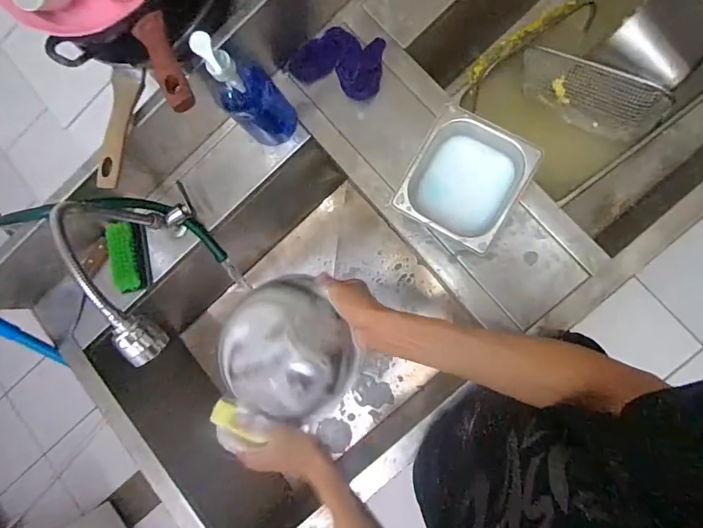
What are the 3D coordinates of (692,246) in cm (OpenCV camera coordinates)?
(110.7, -5.8, 133.8)

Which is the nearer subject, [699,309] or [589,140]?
[589,140]

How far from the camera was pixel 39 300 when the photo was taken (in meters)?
0.903

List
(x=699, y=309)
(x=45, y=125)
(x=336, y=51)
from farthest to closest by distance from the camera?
(x=45, y=125) > (x=699, y=309) > (x=336, y=51)

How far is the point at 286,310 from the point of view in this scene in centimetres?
51.3

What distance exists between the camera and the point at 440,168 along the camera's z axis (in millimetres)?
668

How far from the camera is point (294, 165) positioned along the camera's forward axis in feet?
3.329

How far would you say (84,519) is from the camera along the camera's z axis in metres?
1.586

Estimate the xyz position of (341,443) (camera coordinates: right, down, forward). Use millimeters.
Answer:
(-22, 434, 1034)

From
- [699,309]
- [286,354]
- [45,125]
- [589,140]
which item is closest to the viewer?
[286,354]

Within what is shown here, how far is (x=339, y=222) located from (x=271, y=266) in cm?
20.1

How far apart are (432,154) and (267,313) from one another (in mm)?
348

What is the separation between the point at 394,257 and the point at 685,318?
1.058 meters

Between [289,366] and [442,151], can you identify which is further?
[442,151]

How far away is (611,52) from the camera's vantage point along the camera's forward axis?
0.705 meters

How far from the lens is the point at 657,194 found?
933 mm

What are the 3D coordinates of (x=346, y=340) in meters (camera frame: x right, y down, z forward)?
(-0.005, 0.093, 0.517)

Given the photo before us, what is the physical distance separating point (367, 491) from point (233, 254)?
0.591 metres

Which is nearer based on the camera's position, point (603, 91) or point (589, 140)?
point (603, 91)

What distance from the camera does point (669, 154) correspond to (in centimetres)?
93.3

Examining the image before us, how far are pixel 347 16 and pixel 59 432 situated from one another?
2.198m

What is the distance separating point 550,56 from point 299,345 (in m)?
0.698

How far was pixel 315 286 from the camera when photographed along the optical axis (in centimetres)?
55.5
